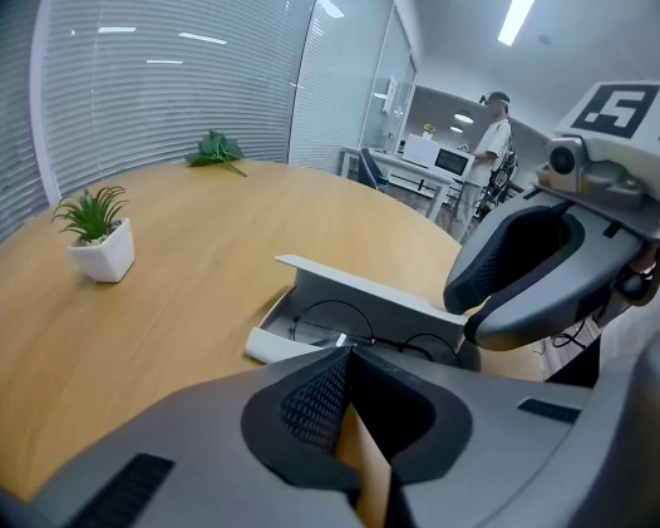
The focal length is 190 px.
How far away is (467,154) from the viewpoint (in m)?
1.266

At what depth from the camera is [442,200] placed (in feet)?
4.761

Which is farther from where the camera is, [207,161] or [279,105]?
[279,105]

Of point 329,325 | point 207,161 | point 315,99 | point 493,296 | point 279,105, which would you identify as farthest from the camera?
point 315,99

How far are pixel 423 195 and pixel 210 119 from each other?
3638 mm

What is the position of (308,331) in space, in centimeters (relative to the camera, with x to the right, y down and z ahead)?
(-1.8, 5.4, 14.6)

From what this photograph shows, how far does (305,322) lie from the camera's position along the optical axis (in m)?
0.152

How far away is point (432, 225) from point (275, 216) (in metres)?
0.339

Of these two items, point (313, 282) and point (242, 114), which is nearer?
point (313, 282)

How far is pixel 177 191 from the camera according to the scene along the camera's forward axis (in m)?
0.329

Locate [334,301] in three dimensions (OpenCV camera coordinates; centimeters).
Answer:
(0.4, 3.2, 16.0)

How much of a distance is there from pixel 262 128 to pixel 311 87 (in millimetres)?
514

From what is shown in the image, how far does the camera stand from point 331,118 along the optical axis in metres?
1.336

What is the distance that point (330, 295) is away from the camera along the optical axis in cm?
16.1

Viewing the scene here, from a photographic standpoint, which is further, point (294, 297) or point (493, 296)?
point (294, 297)

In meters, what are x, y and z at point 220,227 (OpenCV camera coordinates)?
(-0.153, -0.049, 0.244)

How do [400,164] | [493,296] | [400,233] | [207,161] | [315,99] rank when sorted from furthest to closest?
[400,164]
[315,99]
[207,161]
[400,233]
[493,296]

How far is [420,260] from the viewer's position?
10.26 inches

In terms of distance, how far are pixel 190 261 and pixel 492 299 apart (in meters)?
0.258

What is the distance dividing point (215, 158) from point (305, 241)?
0.524m

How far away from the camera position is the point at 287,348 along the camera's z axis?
11.5 cm

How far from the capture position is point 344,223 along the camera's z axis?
12.27 inches

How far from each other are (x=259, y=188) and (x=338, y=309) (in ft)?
1.141
